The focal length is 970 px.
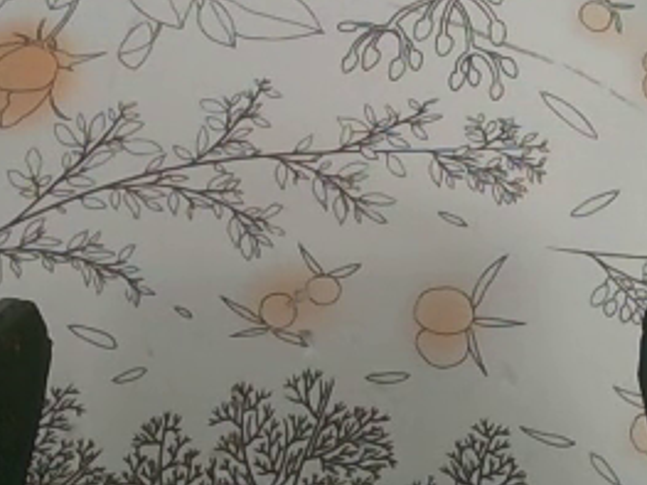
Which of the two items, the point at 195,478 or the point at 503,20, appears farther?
the point at 503,20

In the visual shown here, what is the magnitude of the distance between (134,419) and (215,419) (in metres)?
0.014

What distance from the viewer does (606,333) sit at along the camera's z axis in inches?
7.12

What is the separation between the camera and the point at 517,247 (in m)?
0.183

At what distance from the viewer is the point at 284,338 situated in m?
0.176

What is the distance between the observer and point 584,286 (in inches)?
7.19

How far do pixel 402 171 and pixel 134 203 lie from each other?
0.168 ft

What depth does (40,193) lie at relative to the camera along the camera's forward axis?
0.179 m

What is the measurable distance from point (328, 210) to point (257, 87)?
28 mm

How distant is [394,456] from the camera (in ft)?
0.566

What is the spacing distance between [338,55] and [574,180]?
52mm

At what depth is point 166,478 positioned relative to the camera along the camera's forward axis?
16.9 cm

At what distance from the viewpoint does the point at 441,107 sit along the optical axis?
18.9 cm

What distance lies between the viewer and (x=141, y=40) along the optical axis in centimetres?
18.7

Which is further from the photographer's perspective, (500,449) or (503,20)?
(503,20)

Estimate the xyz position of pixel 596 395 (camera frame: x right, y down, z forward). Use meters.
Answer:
(0.050, 0.028, 0.178)

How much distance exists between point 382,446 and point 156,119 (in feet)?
0.243

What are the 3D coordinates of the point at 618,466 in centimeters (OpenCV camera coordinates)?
(5.3, 4.0, 17.5)

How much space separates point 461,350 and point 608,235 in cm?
3.7

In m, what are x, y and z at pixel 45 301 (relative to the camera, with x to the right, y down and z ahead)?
(-0.050, 0.011, 0.174)
